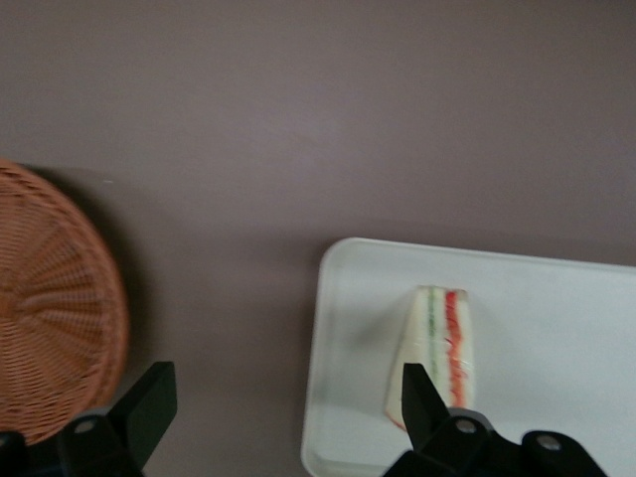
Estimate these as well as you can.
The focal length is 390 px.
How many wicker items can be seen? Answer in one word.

One

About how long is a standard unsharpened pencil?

About 19 centimetres

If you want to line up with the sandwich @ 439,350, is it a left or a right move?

right

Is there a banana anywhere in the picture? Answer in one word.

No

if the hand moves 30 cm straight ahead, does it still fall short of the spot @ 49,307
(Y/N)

N.

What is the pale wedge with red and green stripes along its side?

A sandwich, possibly a toy

